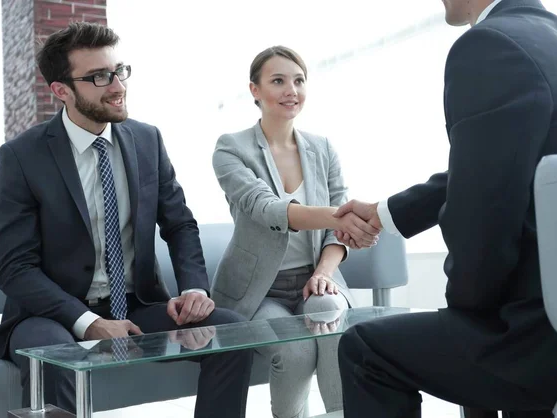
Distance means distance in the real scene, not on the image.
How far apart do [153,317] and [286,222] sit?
0.52 meters

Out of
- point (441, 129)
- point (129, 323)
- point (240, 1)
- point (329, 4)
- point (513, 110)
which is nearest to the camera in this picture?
point (513, 110)

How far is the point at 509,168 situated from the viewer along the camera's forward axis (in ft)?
4.25

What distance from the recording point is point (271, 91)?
2746 mm

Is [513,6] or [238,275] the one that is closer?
[513,6]

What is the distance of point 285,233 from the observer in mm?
2571

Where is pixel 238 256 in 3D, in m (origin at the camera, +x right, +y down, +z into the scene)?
(-0.14, 0.17, 2.62)

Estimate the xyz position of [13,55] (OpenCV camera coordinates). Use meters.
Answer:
(-1.53, -0.89, 4.35)

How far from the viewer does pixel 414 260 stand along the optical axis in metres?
4.49

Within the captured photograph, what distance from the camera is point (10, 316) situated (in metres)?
2.36

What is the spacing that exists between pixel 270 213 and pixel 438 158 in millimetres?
1924

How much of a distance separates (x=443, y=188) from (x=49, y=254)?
4.18 feet

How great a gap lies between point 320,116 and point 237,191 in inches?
102

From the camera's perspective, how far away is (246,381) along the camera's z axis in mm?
2142

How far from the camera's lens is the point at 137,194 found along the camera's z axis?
243cm

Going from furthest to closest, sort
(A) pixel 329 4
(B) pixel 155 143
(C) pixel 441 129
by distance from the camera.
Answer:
1. (A) pixel 329 4
2. (C) pixel 441 129
3. (B) pixel 155 143

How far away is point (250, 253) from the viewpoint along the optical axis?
260 centimetres

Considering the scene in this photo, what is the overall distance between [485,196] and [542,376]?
1.09 ft

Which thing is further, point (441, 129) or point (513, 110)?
point (441, 129)

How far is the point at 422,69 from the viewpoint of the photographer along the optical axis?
418cm

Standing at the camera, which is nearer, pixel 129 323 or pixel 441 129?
pixel 129 323

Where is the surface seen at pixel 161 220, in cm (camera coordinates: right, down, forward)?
(-40, 4, 261)

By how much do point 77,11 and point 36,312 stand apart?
89.9 inches
